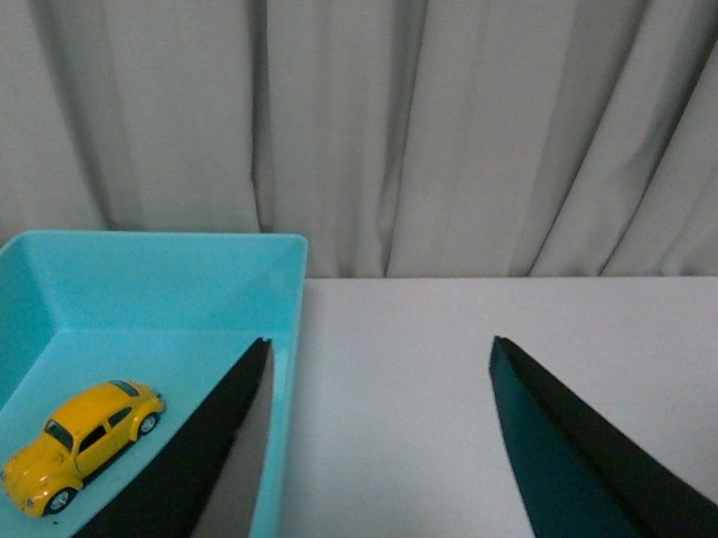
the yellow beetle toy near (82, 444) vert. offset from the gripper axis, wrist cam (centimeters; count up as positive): -20.8
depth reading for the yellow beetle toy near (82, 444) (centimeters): 32.4
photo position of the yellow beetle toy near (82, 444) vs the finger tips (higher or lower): lower
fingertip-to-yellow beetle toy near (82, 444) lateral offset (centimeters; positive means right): -16.1
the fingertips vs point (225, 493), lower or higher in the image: higher
